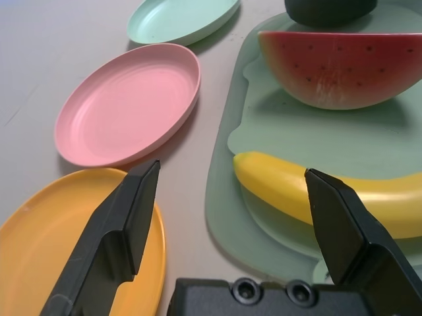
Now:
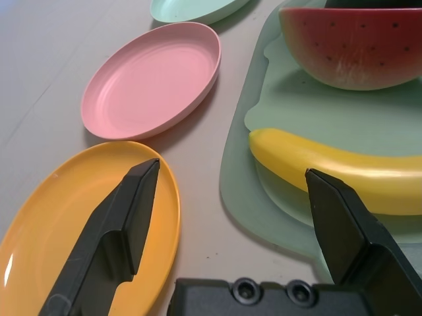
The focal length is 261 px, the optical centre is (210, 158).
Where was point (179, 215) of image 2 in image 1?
[164, 248]
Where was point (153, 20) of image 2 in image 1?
[130, 41]
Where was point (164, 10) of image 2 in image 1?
[141, 30]
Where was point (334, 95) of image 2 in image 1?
[315, 116]
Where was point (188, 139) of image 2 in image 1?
[171, 163]
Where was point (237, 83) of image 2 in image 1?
[218, 104]
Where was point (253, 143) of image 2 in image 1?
[238, 167]
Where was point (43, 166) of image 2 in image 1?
[14, 196]
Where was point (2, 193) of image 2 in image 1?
out of view
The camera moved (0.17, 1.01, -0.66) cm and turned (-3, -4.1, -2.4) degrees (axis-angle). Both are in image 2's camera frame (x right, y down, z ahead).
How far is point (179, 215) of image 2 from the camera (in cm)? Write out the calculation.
Same point in image 1: (164, 248)
Lens distortion: small
With the camera's turn undone = (164, 248) rotated by (3, 4.1, 2.4) degrees = (180, 231)
Disparity in y = 231 − 215 = 16 px
Pixels from centre = 231 − 158 = 73 px
Depth = (focal length × move down − pixels from centre × move ahead) ÷ disparity = (261 × 1.01 − 73 × (-0.66)) ÷ 16 = (263.61 − (-48.18)) ÷ 16 = 311.79 ÷ 16 = 19.5 cm
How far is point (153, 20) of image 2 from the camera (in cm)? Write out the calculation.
Same point in image 1: (130, 41)
Lens distortion: small
With the camera's turn undone = (130, 41) rotated by (3, 4.1, 2.4) degrees = (154, 24)
Disparity in y = 24 − 20 = 4 px, too small to triangulate
Depth by eye ≈ 42.7 cm
